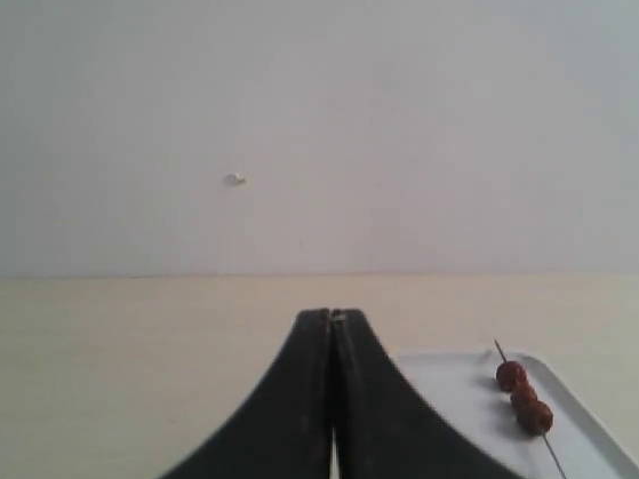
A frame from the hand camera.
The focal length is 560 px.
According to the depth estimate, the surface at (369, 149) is 0.64 metres from the camera.
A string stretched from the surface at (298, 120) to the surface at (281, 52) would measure 0.07 metres.
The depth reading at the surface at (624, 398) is 0.57 metres.
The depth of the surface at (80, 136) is 0.56 metres.
